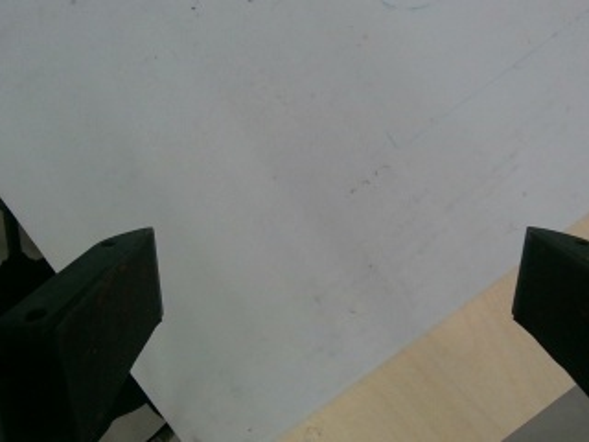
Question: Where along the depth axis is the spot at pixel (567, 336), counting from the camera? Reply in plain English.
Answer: Approximately 81 mm.

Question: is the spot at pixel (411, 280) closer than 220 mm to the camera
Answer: no

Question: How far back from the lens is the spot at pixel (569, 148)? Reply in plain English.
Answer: Maybe 294 mm.

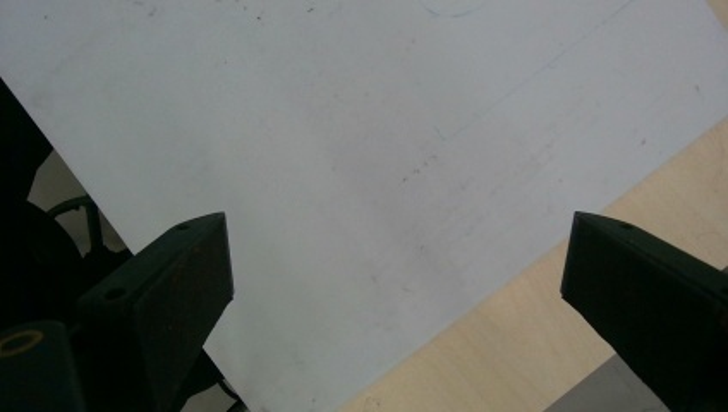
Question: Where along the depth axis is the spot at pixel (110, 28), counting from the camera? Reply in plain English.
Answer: Approximately 288 mm.

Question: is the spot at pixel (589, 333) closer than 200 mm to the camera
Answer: no

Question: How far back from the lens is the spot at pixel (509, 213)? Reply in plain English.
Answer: Maybe 302 mm.

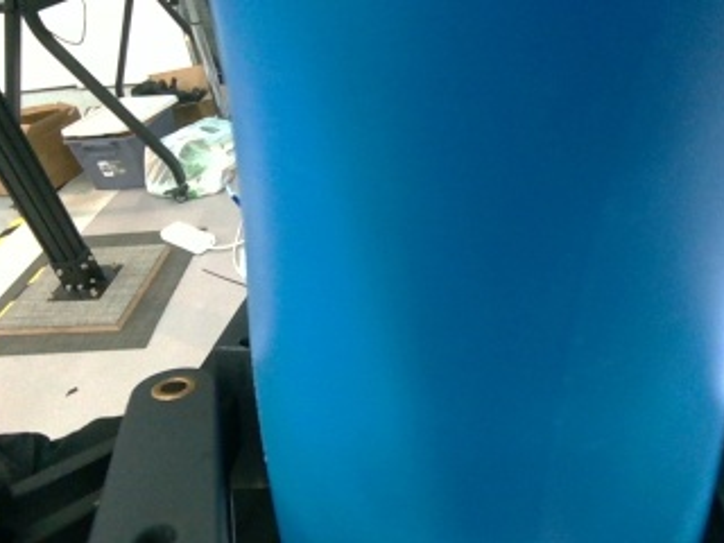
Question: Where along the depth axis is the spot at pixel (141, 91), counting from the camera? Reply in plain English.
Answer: Approximately 2647 mm.

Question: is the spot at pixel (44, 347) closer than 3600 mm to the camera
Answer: yes

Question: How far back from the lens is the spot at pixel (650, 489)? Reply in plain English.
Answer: Maybe 57 mm.

